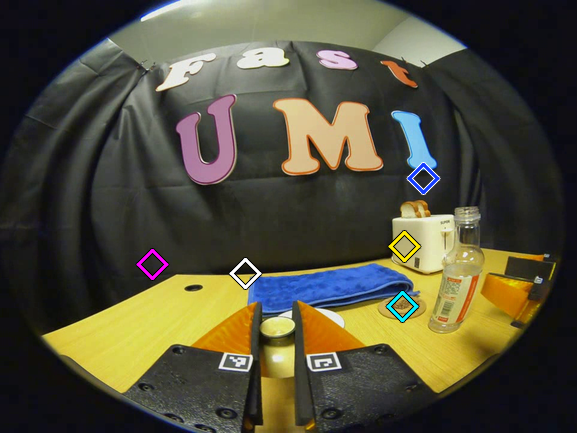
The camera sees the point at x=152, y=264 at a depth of 0.547 meters.
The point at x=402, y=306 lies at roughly 0.257 meters from the camera.
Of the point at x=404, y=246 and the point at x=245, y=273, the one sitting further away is the point at x=245, y=273.
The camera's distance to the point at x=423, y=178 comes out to 0.587 meters.
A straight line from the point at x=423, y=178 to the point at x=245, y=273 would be 0.761 meters long.
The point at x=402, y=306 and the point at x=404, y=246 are 0.279 meters apart.
